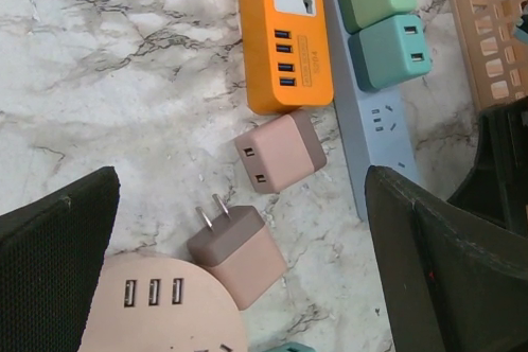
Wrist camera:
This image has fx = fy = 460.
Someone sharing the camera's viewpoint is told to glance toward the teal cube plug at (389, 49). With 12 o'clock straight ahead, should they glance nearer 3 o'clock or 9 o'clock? 3 o'clock
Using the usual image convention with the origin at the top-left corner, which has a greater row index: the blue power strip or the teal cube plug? The blue power strip
